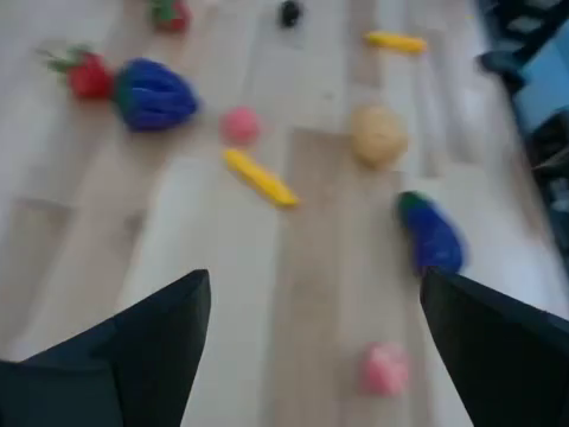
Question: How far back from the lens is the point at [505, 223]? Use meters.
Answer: Roughly 0.326 meters.

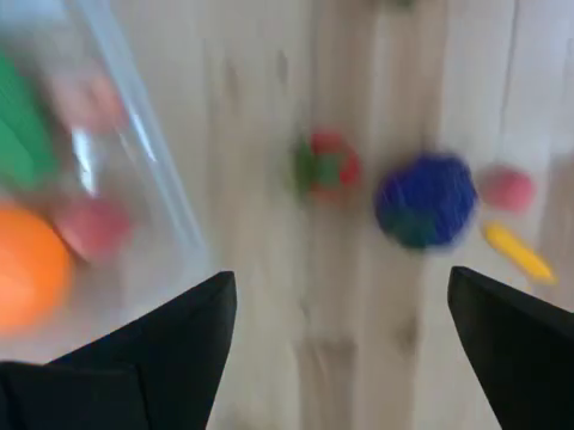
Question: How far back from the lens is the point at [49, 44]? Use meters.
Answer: Roughly 0.172 meters.

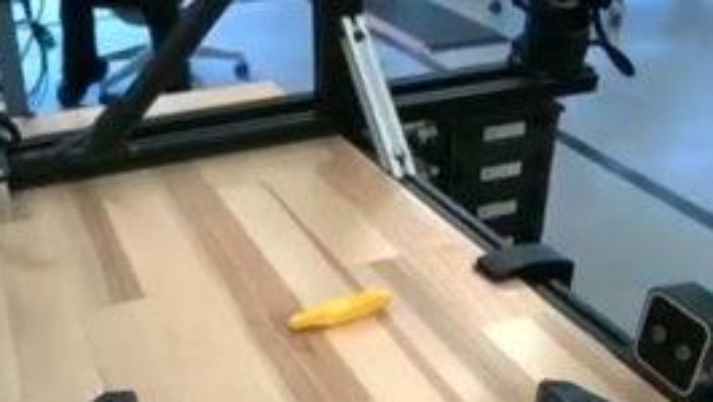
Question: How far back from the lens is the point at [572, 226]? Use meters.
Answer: Roughly 2.617 meters.

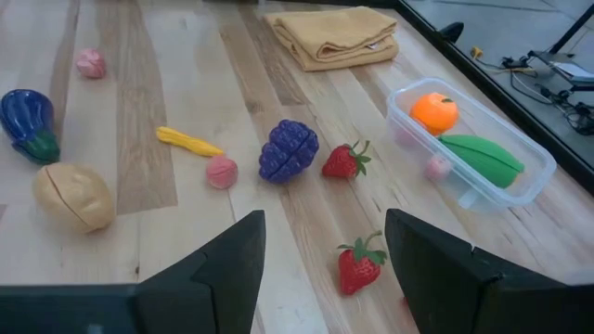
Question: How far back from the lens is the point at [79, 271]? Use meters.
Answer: Roughly 0.208 meters.

